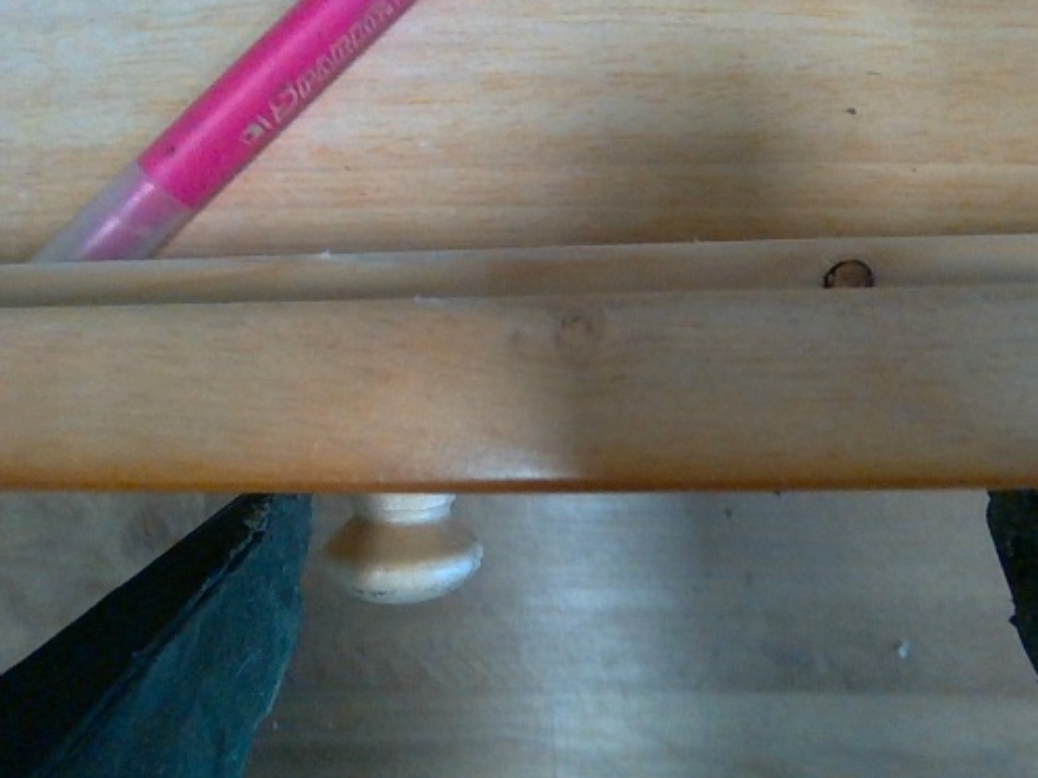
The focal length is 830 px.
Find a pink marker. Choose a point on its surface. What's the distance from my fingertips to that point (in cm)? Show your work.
Where the fingertips would meet: at (630, 477), depth ≈ 10.0 cm
Pink marker: at (294, 50), depth ≈ 14.9 cm
Ahead = object depth − fingertip depth = 14.9 − 10.0 = 4.9 cm
Right of the fingertips ≈ -5.7 cm
Down from the fingertips ≈ -6.6 cm
Straight-line distance = √(ahead² + right² + down²) = √(4.9² + (-5.7)² + (-6.6)²) = 10.0 cm
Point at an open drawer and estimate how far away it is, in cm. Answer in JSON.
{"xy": [564, 385], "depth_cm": 6.8}
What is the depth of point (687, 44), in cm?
15.6
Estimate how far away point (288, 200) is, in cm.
15.1
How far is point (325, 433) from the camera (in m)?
0.073
